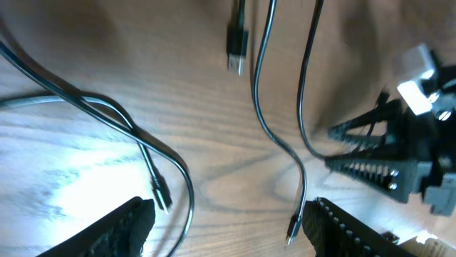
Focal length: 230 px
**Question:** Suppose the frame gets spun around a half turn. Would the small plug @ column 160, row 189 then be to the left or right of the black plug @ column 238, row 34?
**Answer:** right

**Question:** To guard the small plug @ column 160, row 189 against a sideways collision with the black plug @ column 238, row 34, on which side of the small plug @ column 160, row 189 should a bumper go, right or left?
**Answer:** right

